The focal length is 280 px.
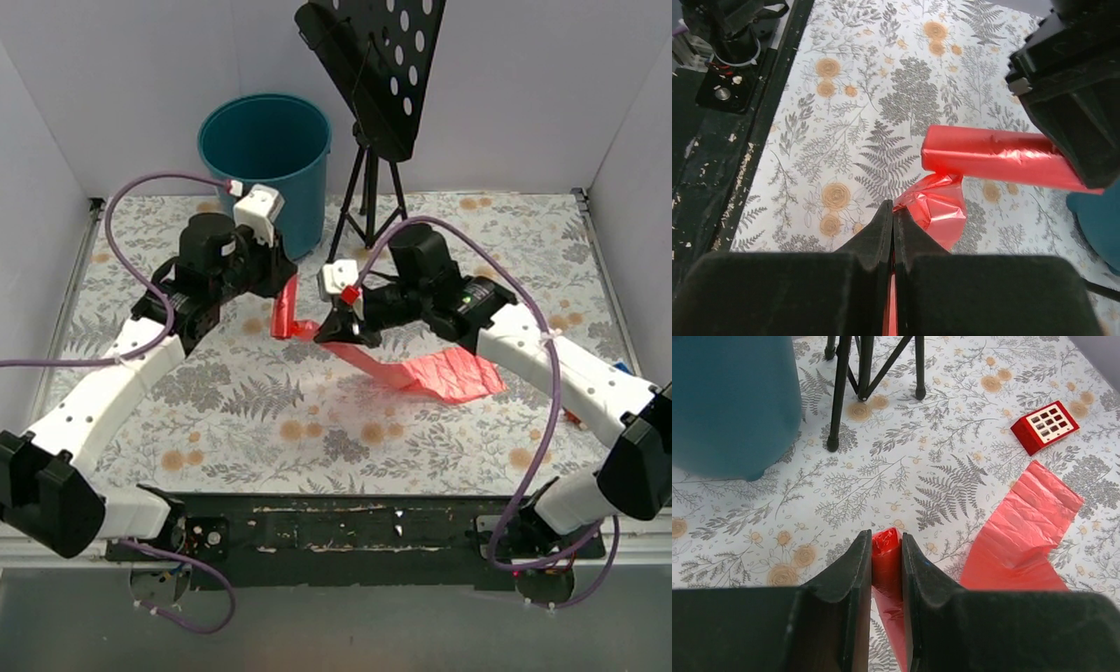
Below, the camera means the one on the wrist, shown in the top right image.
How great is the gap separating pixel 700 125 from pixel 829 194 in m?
0.21

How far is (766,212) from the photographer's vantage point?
363mm

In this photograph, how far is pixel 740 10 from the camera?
32.7 centimetres

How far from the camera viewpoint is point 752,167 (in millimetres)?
382

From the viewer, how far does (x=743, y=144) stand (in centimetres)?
39.2

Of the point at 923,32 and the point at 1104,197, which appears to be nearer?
the point at 1104,197

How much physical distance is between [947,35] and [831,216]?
399 mm

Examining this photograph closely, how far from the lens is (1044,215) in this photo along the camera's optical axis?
1.437ft

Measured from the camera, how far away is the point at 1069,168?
0.17 meters

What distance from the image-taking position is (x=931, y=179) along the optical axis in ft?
0.59

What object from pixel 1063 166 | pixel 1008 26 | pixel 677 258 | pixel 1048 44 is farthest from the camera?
pixel 1008 26

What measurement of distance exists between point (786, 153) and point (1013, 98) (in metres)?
0.40

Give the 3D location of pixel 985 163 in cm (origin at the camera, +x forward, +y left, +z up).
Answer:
(18.1, -5.9, 0.5)

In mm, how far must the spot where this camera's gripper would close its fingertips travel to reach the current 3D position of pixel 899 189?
258

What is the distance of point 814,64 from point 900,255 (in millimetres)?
442

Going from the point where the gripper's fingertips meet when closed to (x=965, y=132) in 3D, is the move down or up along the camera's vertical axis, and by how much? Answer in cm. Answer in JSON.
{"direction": "up", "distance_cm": 4.6}

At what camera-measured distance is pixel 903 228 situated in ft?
0.33

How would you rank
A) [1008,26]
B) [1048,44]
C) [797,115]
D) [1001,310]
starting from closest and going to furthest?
[1001,310], [1048,44], [797,115], [1008,26]

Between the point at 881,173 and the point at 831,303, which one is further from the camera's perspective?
the point at 881,173

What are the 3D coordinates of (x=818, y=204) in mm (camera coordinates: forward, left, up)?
(380, 107, -45)

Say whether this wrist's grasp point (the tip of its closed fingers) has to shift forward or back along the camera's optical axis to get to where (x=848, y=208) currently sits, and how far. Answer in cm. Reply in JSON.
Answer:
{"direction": "forward", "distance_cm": 23.6}

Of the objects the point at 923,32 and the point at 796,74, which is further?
the point at 923,32

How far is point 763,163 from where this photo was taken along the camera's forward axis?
383 millimetres

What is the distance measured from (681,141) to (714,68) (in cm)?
11.9

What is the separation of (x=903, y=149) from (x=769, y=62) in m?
0.26

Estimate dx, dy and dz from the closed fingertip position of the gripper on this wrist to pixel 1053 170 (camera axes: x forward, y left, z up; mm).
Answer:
(21, -99, 20)

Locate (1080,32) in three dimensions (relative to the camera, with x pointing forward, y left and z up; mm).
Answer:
(101, -68, 52)
